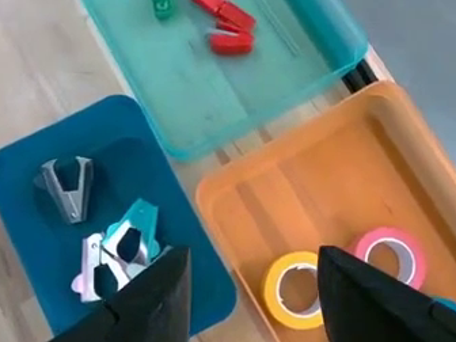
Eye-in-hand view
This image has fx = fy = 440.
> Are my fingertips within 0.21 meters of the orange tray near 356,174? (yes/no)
No
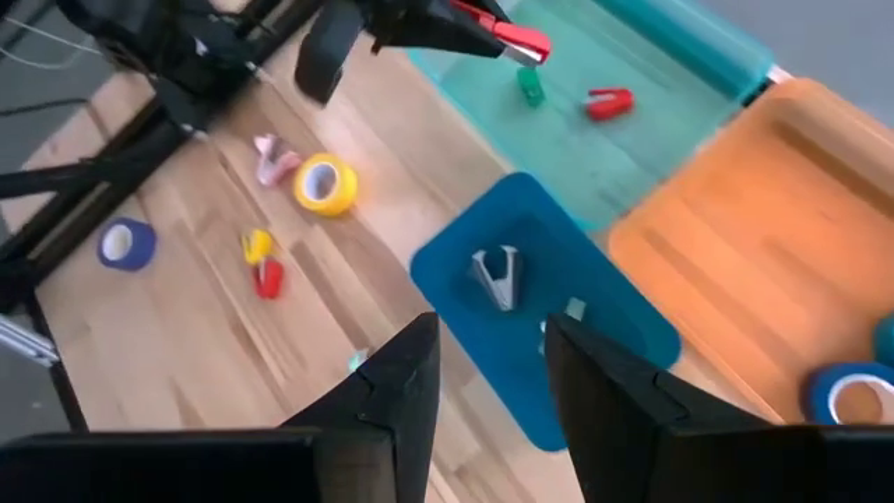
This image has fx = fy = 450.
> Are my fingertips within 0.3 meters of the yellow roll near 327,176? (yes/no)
No
